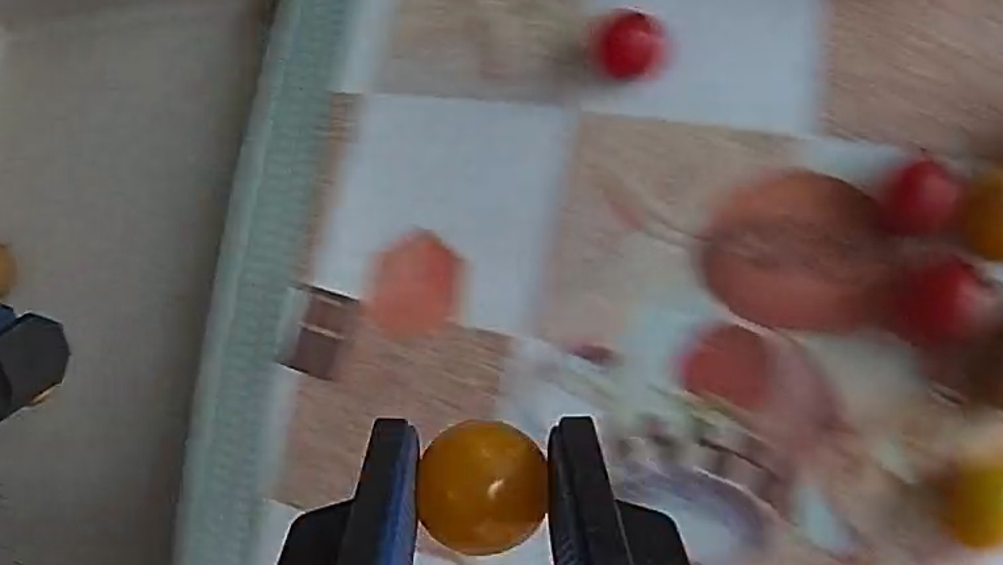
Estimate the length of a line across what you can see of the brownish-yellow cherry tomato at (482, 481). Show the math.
Real span: about 2.1 cm
Edges: (482, 420), (482, 555)
Apparent span = 555 - 420 = 135 px
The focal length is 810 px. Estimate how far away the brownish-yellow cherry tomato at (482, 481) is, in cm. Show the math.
Depth = focal length * real span / apparent span = 810 * 2.1 / 135 = 12.6 cm
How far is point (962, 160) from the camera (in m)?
0.18
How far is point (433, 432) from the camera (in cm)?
21.5
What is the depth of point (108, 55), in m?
0.29
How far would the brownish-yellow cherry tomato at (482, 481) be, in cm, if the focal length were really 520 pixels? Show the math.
Depth = focal length * real span / apparent span = 520 * 2.1 / 135 = 8.1 cm
